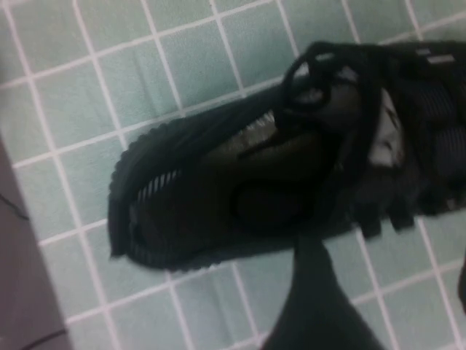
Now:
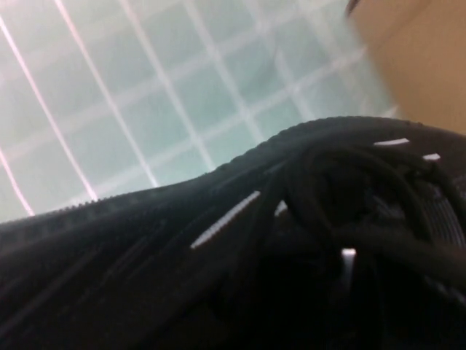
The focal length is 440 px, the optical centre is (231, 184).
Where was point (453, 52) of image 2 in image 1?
out of view
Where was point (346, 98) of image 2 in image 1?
out of view
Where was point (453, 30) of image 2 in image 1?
out of view
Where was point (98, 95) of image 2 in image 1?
out of view
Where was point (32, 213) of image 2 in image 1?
[90, 46]
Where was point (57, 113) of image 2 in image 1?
out of view
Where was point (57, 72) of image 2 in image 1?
out of view
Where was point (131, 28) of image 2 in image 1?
out of view
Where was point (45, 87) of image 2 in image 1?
out of view
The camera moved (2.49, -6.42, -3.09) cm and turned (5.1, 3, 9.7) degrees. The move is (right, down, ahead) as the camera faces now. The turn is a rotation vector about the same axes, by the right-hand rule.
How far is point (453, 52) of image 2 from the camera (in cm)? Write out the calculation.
Match in image 1: out of view, so can't triangulate
Estimated depth ≈ 24.0 cm
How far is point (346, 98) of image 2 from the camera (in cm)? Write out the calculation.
Match in image 1: out of view, so can't triangulate
Estimated depth ≈ 33.7 cm
